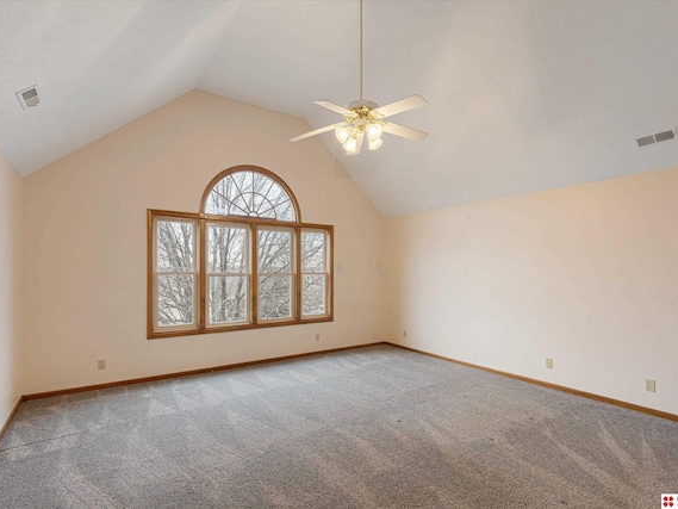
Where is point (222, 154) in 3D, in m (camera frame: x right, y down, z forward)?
(-1.63, -1.40, 5.01)

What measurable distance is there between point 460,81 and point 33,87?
3.56 m

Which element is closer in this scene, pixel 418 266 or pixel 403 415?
pixel 403 415

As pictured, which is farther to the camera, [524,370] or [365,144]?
[365,144]

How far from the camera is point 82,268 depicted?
13.3 feet

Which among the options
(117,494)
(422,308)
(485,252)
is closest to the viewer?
(117,494)

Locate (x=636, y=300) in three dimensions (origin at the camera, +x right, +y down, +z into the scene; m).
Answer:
(2.97, 0.46, 3.59)

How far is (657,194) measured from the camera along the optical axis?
3447mm

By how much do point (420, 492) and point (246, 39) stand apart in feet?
13.8

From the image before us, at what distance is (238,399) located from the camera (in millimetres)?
3798

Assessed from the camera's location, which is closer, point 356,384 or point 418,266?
point 356,384

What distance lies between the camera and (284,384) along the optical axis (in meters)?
4.31

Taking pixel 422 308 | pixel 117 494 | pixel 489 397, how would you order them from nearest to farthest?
pixel 117 494, pixel 489 397, pixel 422 308

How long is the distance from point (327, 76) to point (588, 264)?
12.0ft

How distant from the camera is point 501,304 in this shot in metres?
4.83

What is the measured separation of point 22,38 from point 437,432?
380 cm

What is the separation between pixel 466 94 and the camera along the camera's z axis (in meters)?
3.78

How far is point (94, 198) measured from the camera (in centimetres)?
415

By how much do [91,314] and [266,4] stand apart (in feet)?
12.3

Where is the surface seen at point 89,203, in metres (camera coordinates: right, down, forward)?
(-2.87, -0.59, 4.12)

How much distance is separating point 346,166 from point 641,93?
3956 millimetres

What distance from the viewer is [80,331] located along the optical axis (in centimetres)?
404

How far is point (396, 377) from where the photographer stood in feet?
15.1
